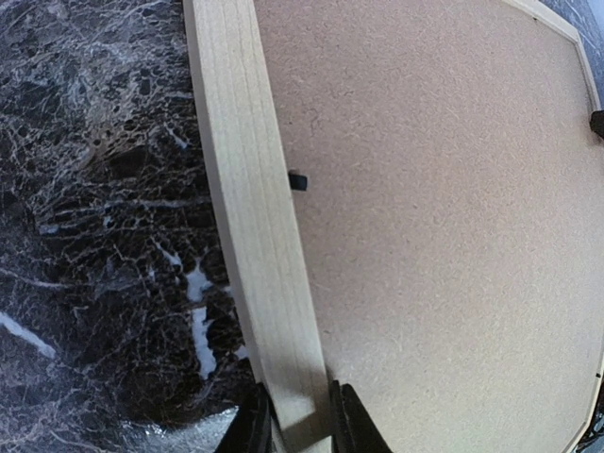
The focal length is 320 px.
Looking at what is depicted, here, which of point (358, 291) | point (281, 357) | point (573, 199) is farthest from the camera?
point (573, 199)

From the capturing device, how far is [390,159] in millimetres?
111

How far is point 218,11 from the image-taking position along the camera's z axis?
88 mm

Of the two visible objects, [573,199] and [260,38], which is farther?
[573,199]

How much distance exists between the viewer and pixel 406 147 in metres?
0.113

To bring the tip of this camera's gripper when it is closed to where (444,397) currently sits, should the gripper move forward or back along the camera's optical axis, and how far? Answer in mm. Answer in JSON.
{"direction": "forward", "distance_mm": 27}

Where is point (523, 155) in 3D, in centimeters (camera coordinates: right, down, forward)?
(12.2, -3.8, 13.9)

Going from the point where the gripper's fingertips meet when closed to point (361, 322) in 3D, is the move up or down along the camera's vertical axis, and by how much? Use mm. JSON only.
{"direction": "up", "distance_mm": 22}

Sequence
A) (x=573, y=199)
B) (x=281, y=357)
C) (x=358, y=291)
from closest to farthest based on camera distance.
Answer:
(x=281, y=357), (x=358, y=291), (x=573, y=199)

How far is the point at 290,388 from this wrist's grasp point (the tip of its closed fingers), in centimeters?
1.1

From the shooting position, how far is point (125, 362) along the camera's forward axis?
9.1 centimetres

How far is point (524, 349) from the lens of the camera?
140 mm

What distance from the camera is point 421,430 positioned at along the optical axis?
116mm

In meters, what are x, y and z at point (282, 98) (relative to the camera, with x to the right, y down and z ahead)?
(-0.004, -0.042, 0.099)

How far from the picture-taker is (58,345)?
83 mm

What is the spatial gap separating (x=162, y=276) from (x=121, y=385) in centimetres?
4.2

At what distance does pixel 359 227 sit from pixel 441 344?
6.3 cm

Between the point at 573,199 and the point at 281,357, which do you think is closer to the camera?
the point at 281,357

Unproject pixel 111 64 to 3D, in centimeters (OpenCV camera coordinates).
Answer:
(-6.1, -5.5, 8.8)

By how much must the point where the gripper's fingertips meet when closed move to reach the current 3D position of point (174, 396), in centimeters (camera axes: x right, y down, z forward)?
(-4.4, 0.5, 0.4)

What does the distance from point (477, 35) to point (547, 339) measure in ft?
0.601

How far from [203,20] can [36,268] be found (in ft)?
0.314

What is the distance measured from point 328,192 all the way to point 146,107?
66mm

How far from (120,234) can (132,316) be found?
2.7 cm

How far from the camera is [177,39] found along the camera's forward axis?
9.6 centimetres

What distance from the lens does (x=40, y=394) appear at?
0.079 m
